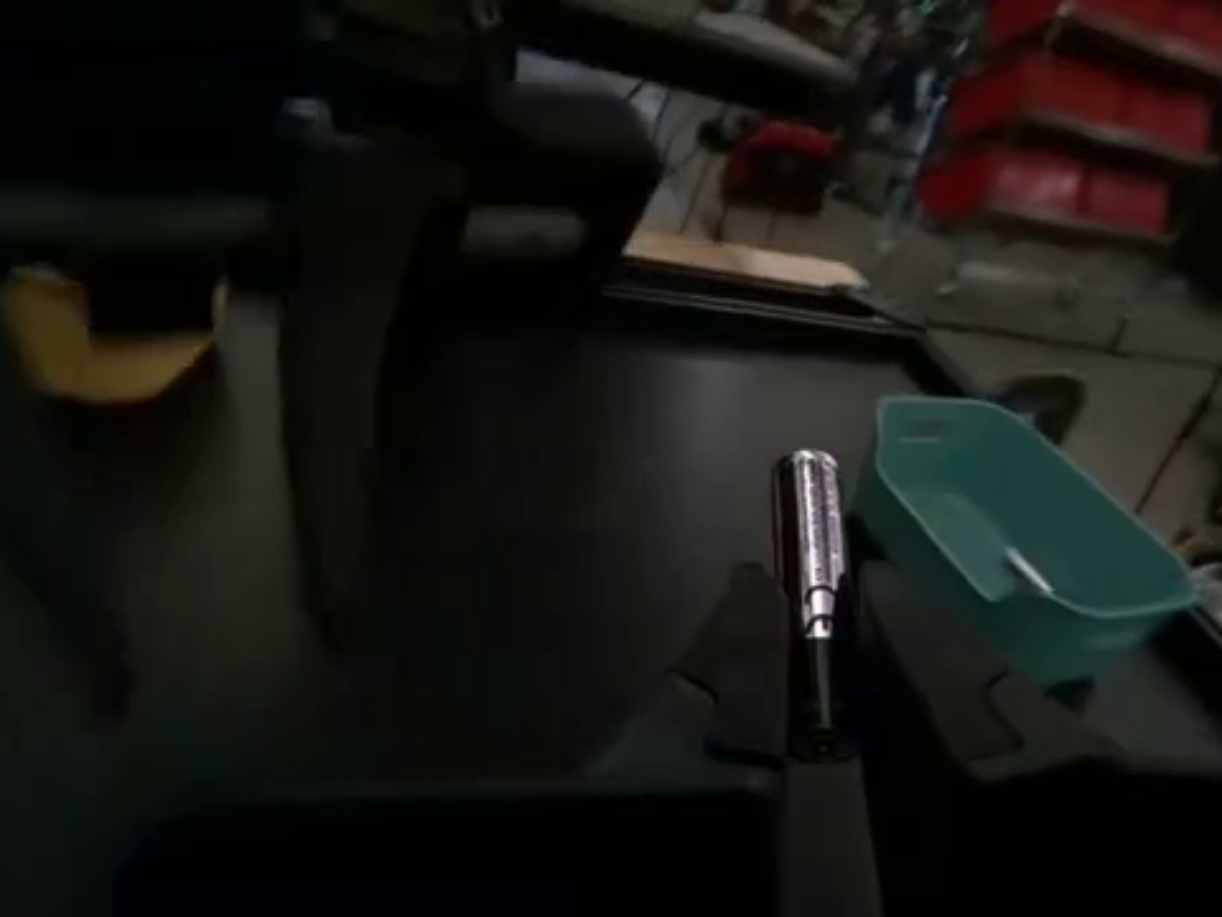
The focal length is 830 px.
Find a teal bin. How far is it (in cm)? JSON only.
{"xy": [986, 513], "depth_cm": 45.7}
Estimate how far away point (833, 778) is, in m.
0.30
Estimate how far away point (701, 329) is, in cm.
57.5
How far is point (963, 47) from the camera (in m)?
3.37
